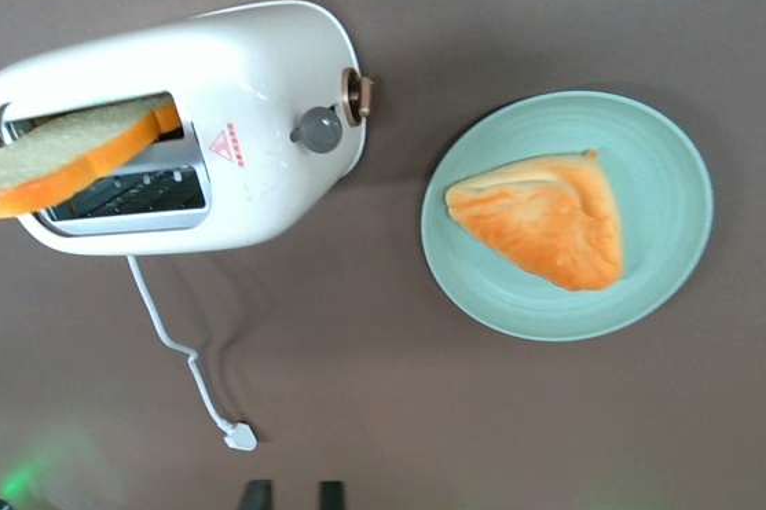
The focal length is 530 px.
### Looking at the picture, what's the actual width of the orange pastry at pixel [545, 219]?
103 millimeters

### Please determine how far apart the cream-white toaster at pixel [182, 123] and the bread slice at pixel [52, 156] are.
70 millimeters

### Which object has the greater depth, the toaster button at pixel [315, 129] or the green plate at pixel [505, 279]?
the green plate

